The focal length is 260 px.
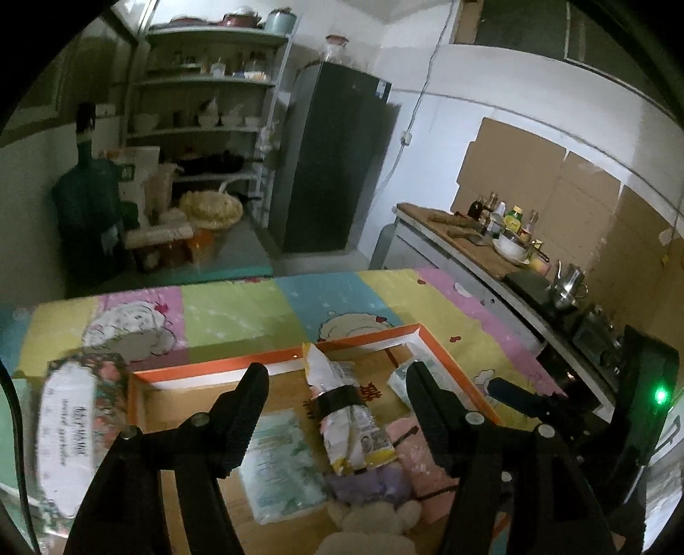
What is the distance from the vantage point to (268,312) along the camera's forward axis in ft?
0.994

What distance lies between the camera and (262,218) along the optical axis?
212.7cm

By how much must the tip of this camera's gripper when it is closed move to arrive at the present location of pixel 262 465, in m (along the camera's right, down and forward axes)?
(-0.050, 0.074, 0.009)

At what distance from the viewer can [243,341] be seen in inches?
10.16

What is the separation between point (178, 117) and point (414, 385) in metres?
1.977

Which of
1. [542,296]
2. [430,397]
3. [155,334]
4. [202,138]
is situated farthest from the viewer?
[202,138]

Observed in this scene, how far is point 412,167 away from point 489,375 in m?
1.761

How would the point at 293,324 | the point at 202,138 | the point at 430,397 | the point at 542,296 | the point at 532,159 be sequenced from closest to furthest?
the point at 430,397 < the point at 293,324 < the point at 542,296 < the point at 532,159 < the point at 202,138

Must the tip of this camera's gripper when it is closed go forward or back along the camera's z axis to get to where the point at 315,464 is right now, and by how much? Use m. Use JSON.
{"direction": "forward", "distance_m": 0.020}

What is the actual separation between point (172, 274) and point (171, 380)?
72.5cm

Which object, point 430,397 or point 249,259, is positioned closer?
point 430,397

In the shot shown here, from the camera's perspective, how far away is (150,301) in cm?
26.1

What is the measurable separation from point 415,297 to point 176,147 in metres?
1.927

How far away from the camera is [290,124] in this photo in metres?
1.583

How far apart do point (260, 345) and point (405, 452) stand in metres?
0.175

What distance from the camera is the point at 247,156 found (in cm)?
173.9

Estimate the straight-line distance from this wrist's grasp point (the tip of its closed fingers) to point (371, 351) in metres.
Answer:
0.154

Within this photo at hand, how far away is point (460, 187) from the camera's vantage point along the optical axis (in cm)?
137.1

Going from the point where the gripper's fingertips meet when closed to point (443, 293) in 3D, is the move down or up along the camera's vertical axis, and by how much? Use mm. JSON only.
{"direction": "up", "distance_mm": 43}

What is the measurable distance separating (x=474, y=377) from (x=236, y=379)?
271mm

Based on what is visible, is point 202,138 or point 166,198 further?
point 202,138

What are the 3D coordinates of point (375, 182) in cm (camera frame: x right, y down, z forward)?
(29.7, -95.9, 202.0)

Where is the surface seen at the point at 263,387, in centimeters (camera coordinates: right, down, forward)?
(-3.3, 3.8, 10.4)

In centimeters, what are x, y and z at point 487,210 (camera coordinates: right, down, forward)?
(80.6, -47.6, 120.6)

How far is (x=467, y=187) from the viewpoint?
1326mm

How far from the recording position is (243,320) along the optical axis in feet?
0.924

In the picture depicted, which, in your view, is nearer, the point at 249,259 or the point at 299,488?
the point at 299,488
